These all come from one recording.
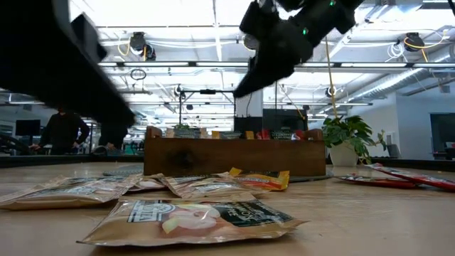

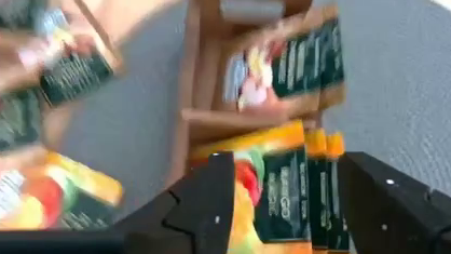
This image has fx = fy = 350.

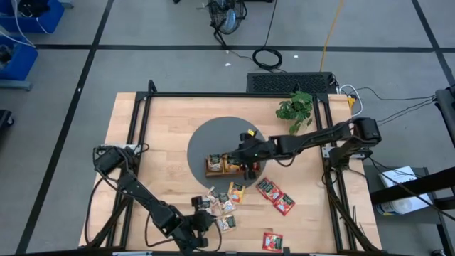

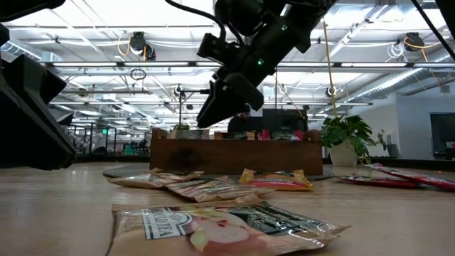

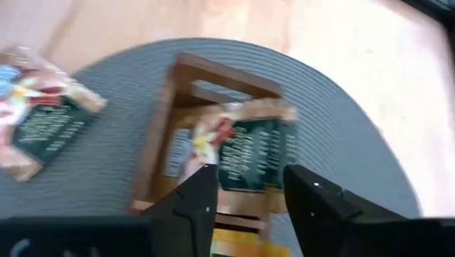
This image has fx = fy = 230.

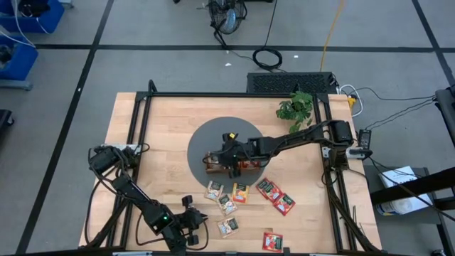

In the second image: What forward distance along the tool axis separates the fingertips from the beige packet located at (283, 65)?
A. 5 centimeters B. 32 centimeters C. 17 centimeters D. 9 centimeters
D. 9 centimeters

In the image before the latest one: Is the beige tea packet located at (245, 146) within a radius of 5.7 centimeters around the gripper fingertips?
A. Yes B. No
A. Yes

